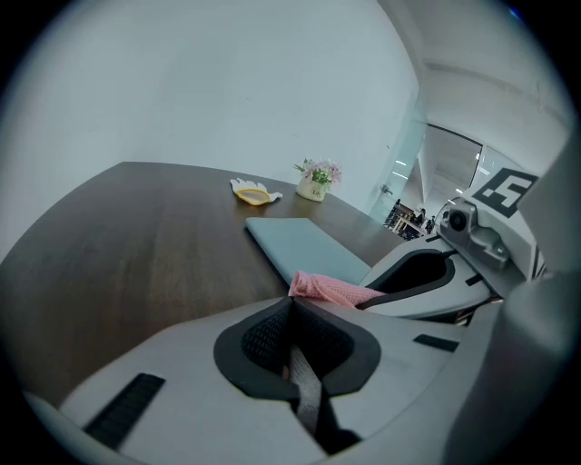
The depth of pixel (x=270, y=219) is 0.258 meters.
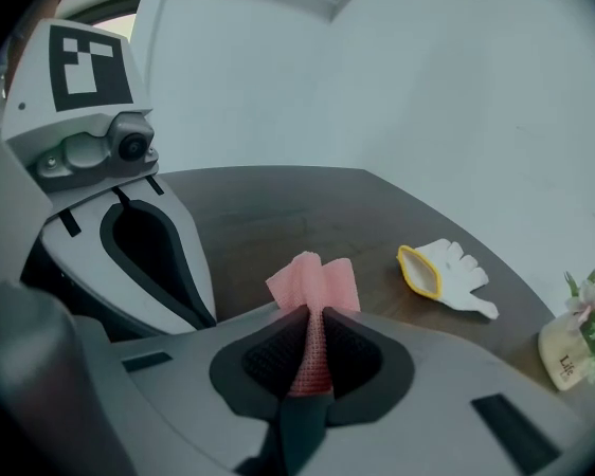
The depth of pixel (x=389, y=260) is 0.199 meters.
